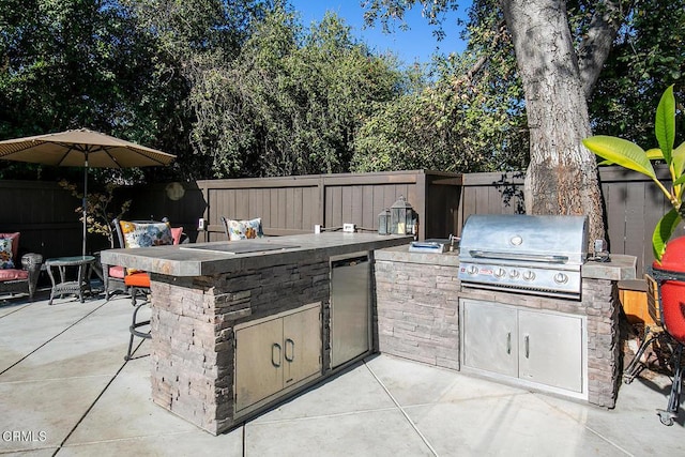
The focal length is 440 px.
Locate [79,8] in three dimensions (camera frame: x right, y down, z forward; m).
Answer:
(-4.06, -3.41, 6.79)

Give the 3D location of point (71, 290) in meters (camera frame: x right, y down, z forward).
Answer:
(-3.60, 0.82, 5.82)

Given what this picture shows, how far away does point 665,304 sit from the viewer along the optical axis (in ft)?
8.88

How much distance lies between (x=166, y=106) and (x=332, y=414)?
272 inches

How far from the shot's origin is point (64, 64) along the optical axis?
6922 millimetres

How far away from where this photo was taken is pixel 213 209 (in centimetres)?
713

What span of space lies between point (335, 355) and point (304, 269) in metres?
0.80

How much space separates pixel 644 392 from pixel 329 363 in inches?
90.4

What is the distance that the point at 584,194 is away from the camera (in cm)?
381

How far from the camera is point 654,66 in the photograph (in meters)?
4.69

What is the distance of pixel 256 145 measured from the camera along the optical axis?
28.2 feet

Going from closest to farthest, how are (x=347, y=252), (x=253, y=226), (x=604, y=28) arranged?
(x=347, y=252)
(x=604, y=28)
(x=253, y=226)

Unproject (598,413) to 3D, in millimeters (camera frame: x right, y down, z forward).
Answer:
(1649, 1191, 2828)

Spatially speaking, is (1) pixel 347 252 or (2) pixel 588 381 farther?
(1) pixel 347 252

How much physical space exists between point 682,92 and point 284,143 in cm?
606

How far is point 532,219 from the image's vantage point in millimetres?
3199

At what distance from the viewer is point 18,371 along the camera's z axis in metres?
3.39

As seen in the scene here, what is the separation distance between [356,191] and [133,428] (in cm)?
345

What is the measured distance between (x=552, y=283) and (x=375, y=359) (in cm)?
161

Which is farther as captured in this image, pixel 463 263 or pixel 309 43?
pixel 309 43

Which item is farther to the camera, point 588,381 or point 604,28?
point 604,28

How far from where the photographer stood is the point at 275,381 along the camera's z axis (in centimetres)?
290

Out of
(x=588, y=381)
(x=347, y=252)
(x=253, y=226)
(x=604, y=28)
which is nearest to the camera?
(x=588, y=381)
